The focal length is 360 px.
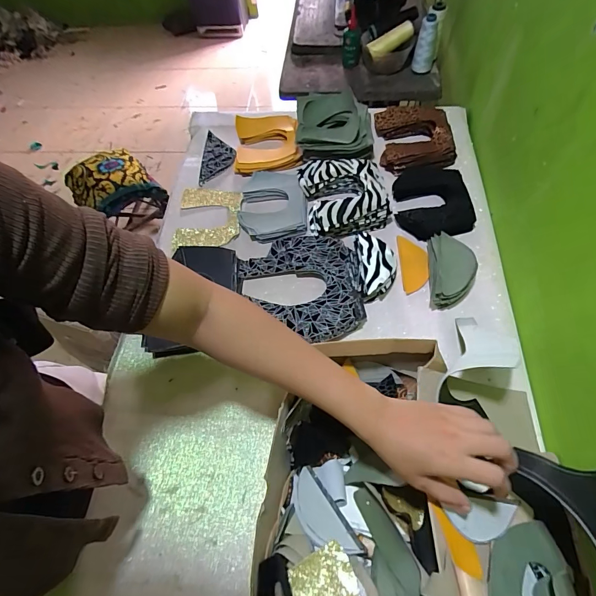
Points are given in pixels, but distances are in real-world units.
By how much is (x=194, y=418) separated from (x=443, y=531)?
1.076 ft

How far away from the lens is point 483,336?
49.9 cm

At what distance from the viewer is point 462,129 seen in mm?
775

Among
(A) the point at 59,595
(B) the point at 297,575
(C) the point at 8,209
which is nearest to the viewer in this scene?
(C) the point at 8,209

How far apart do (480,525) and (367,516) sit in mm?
115

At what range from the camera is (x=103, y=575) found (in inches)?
16.18

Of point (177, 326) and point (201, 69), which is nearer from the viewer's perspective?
point (177, 326)

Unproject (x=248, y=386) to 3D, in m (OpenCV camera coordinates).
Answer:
(-0.071, 0.127, 0.513)

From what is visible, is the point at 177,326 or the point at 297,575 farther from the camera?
the point at 297,575

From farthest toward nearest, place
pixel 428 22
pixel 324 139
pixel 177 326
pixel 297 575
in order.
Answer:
pixel 428 22 → pixel 324 139 → pixel 297 575 → pixel 177 326

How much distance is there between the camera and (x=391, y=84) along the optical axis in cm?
83.6

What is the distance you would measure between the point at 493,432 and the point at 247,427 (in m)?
0.300

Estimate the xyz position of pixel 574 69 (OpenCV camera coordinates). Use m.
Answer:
(0.333, -0.276, 0.433)

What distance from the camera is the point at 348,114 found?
71.6cm

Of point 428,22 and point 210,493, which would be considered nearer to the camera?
point 210,493

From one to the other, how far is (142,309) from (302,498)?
0.918 feet

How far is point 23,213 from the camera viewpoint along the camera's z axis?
0.215 m

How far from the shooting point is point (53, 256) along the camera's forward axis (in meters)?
0.231

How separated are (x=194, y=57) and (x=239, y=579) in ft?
8.507

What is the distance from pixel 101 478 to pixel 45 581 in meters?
0.094

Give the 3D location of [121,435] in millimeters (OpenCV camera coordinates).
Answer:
(-242, 189, 491)

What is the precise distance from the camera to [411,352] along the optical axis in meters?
0.427

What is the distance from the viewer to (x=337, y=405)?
33.7 cm
